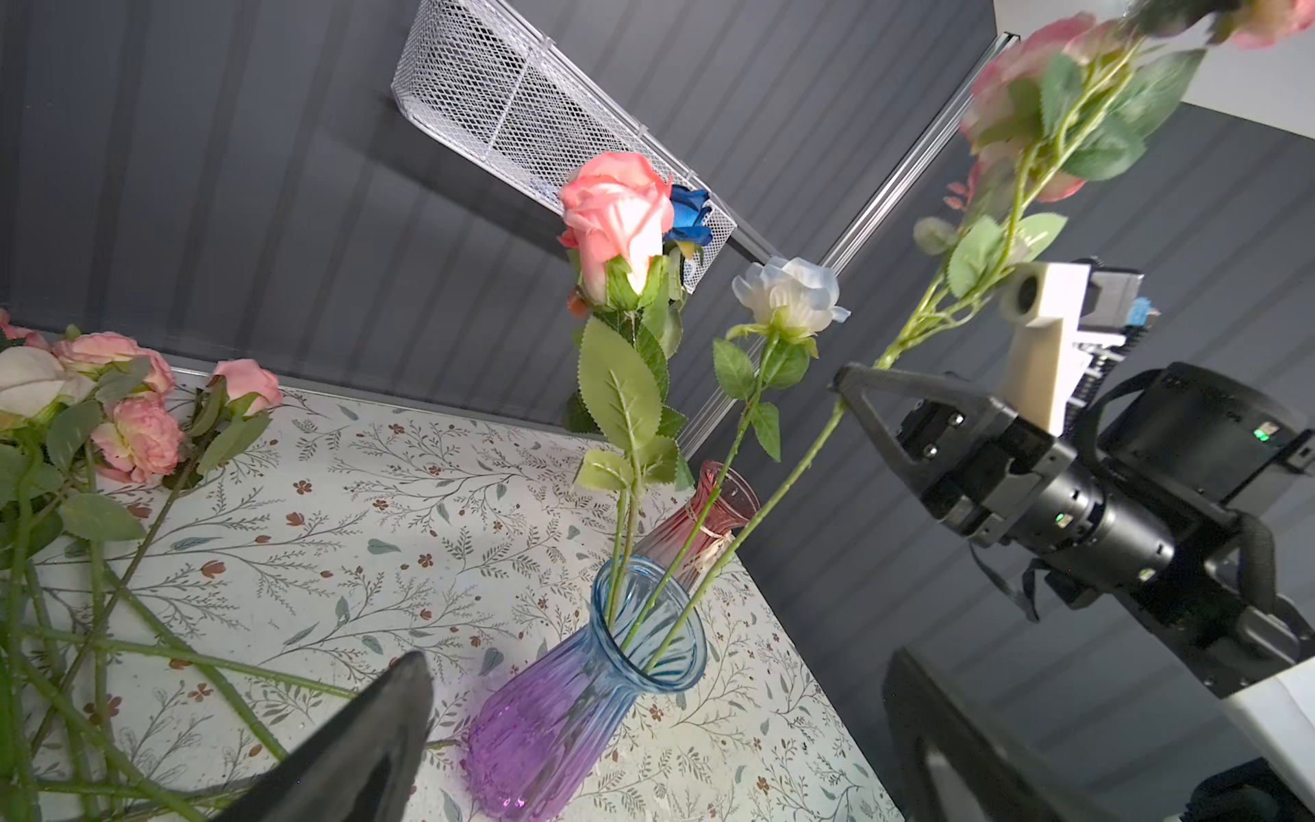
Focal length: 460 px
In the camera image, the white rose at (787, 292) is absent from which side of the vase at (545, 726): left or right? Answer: left
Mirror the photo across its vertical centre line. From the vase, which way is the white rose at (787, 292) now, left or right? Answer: left
